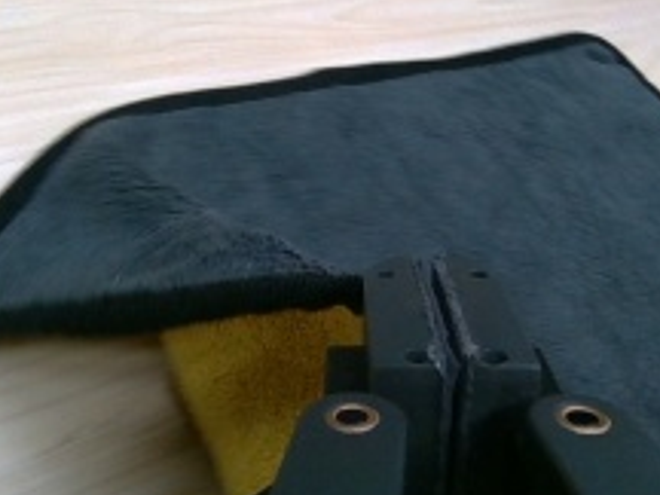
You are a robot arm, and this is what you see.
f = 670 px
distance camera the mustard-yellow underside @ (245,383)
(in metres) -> approximately 0.170 metres
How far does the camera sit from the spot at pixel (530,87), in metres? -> approximately 0.318 metres
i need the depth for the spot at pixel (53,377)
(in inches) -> approximately 6.5 inches
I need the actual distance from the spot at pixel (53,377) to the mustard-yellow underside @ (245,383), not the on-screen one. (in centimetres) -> approximately 4.7 centimetres
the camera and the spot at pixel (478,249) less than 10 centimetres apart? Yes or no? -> no
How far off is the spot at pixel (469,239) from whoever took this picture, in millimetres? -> approximately 238 millimetres
